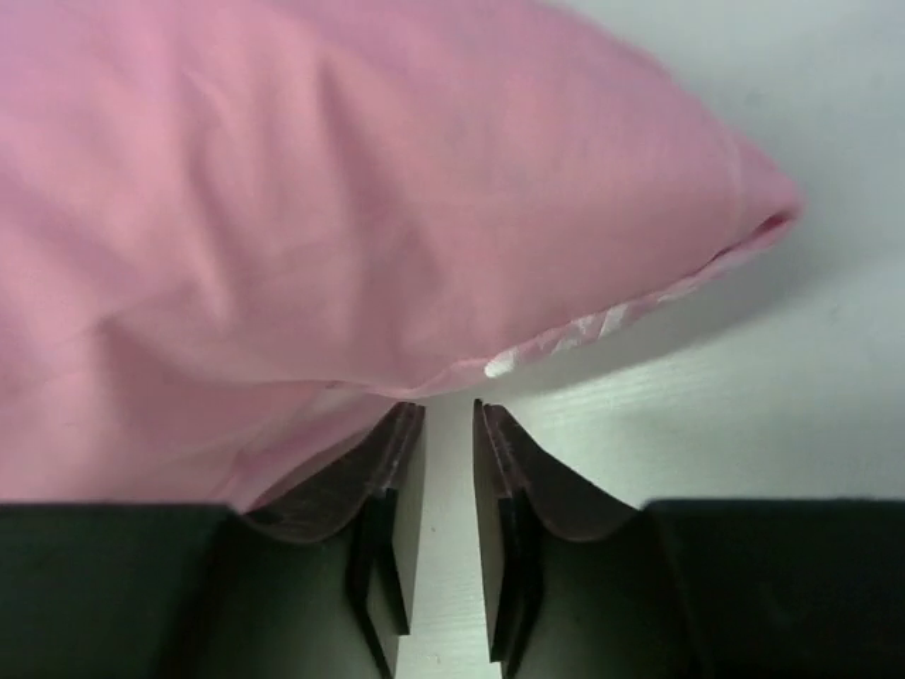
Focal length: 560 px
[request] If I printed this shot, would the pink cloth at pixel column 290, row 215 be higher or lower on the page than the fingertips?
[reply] higher
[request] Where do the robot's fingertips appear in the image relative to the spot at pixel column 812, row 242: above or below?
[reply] below
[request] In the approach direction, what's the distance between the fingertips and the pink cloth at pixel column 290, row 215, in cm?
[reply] 10.7
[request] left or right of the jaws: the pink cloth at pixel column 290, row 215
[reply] left
